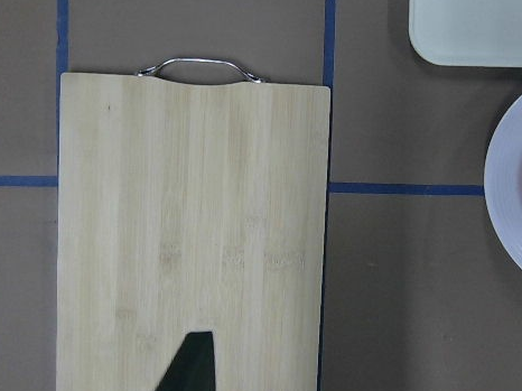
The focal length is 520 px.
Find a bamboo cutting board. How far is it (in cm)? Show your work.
Position in the image: (192, 186)
Endpoints: (58, 248), (322, 253)
Apparent size = √((322 − 58)² + (253 − 248)²) = 264 px
Real size ≈ 24.3 cm
Depth = focal length × real size ÷ apparent size = 520 × 24.3 ÷ 264 = 47.9 cm
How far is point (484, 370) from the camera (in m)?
0.523
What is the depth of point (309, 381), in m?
0.502
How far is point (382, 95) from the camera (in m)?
0.497
